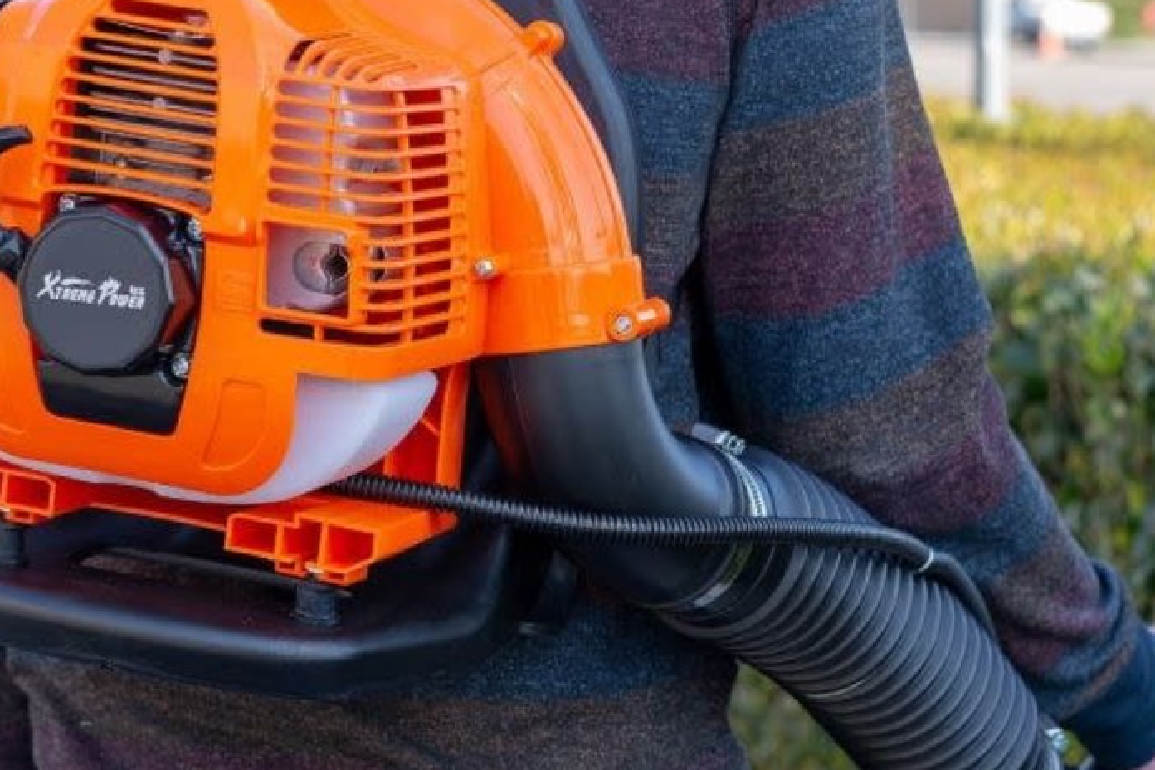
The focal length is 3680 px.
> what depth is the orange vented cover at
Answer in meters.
1.62
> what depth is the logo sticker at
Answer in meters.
1.63
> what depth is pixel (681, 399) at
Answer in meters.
1.90
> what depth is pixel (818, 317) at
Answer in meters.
1.88
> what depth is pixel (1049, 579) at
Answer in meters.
1.99
